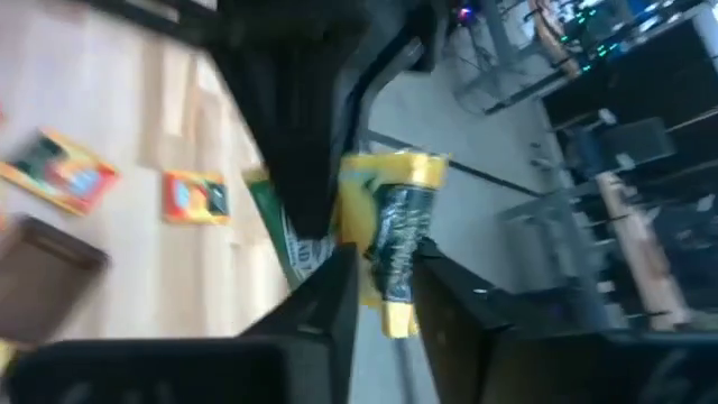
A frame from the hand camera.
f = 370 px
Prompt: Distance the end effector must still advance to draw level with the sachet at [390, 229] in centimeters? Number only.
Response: 0.8

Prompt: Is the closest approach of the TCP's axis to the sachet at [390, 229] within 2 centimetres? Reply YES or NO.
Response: YES

